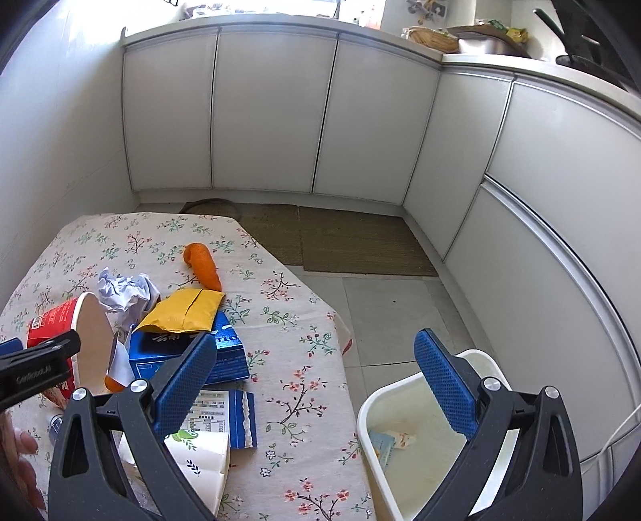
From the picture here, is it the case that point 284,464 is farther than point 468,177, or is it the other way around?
point 468,177

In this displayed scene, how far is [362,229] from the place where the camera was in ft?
3.133

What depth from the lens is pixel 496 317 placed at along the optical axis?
48.2 cm

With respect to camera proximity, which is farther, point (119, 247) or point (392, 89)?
point (392, 89)

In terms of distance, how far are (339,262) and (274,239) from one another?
23.5cm

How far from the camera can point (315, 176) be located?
90.4 cm

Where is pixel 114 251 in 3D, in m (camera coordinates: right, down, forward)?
(-0.326, -0.023, 0.300)

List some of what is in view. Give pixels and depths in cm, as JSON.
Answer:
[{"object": "small packet", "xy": [385, 445], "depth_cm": 34.3}, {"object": "white bin", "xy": [401, 401], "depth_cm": 27.1}]

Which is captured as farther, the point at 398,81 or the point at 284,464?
the point at 398,81

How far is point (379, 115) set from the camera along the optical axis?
746 mm

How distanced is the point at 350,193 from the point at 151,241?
0.792 metres

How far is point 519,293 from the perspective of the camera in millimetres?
414

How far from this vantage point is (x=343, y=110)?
0.733 meters

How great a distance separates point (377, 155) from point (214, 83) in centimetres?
65.5

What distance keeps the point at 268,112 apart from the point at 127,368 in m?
0.828

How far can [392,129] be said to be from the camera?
0.784 meters

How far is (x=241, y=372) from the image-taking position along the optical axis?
0.672 feet

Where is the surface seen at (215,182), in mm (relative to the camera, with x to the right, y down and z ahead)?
(-392, -323, 870)
